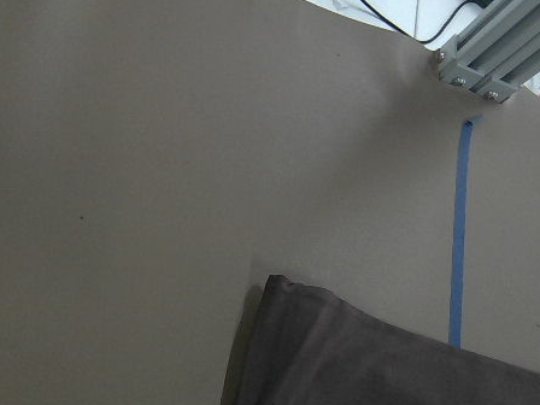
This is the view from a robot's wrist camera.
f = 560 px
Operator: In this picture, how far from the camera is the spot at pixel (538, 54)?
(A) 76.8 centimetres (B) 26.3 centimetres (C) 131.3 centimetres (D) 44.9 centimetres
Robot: (D)
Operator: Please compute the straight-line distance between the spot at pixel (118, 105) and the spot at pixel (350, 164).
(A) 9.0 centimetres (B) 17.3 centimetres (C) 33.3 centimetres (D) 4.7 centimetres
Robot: (B)
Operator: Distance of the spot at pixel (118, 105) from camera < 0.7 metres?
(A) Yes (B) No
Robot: (A)
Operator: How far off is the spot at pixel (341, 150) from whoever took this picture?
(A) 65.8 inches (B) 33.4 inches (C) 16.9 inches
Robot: (C)
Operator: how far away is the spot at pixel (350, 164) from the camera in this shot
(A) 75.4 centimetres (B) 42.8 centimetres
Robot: (B)
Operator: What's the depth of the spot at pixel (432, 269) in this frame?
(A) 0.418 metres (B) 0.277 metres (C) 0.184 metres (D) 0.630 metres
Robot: (A)
